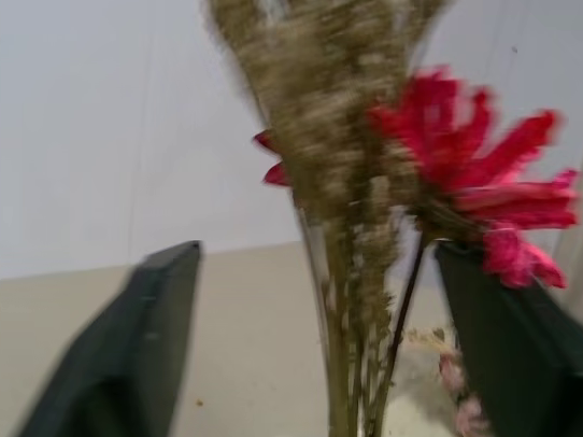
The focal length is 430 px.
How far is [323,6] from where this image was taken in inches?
3.40

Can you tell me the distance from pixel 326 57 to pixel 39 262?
509 mm

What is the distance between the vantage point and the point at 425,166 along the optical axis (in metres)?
0.10

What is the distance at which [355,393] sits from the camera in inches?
4.13

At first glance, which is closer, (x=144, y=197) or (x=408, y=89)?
(x=408, y=89)

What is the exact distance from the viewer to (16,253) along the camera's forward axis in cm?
46.6

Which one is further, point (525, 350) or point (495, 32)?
point (495, 32)

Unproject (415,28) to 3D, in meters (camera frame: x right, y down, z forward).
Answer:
(0.027, -0.041, 0.093)

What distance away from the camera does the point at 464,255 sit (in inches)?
3.62

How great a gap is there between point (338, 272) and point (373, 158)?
27mm

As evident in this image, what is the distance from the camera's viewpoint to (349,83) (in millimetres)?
90

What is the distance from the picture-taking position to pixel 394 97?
94 mm

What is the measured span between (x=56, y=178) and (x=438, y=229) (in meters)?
0.49

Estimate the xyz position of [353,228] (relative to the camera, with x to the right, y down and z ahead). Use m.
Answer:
(0.014, 0.002, 0.095)

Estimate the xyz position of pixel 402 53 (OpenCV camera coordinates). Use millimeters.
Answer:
(24, -36, 93)

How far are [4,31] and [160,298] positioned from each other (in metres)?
0.47

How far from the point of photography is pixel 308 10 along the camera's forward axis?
8.6 cm

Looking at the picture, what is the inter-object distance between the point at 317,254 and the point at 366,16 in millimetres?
52

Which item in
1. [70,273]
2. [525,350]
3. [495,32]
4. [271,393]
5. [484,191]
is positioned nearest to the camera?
[525,350]

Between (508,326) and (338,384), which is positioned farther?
(338,384)

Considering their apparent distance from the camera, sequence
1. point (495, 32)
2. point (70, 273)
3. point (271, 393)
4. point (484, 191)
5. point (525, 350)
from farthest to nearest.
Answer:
1. point (495, 32)
2. point (70, 273)
3. point (271, 393)
4. point (484, 191)
5. point (525, 350)

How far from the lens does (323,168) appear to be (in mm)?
91
